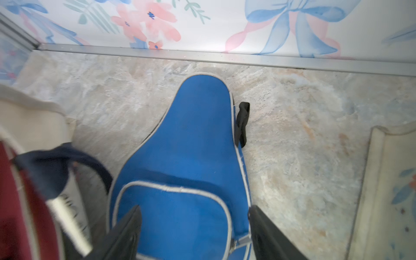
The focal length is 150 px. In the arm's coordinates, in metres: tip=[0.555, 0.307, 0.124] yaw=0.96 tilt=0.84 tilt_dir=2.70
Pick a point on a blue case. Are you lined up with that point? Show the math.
Blue case: pixel (191, 139)
Where the gripper would land if lowered vertically: (210, 204)
Offset right in the image ≈ -0.024 m
Offset up in the image ≈ 0.070 m
Image right, in the arm's axes = (cos(yaw), sin(yaw)) = (cos(0.96), sin(0.96)) = (0.574, 0.819)
Image up, in the arm's axes = (-sin(yaw), cos(yaw)) = (-0.819, 0.574)
Move = offset right * image right + offset up * image up = -0.024 * (0.574, 0.819) + 0.070 * (-0.819, 0.574) = (-0.071, 0.021) m
New position = tip + move = (0.555, 0.307) + (-0.071, 0.021) = (0.484, 0.328) m
Distance to move = sqrt((-0.071)^2 + 0.021^2) = 0.074 m
Lined up (within 0.02 m)? 0.074 >= 0.02, so no
